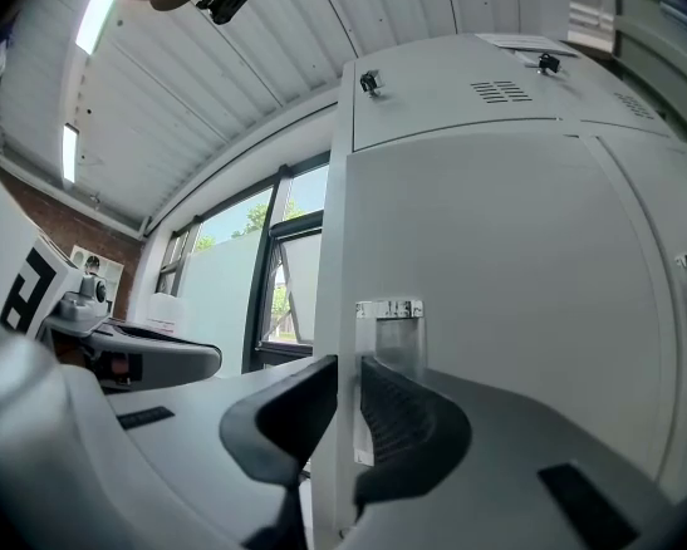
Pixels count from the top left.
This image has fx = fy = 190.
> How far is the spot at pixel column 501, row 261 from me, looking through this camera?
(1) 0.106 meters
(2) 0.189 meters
1
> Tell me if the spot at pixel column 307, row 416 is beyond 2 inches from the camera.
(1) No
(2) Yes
2
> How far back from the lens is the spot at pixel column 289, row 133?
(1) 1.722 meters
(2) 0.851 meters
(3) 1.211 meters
3
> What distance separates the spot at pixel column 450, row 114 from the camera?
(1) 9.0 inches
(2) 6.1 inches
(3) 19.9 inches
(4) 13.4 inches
2
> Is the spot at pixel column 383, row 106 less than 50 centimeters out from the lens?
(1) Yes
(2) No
1
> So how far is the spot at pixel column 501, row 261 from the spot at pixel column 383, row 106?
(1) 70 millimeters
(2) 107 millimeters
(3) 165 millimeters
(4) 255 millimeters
4
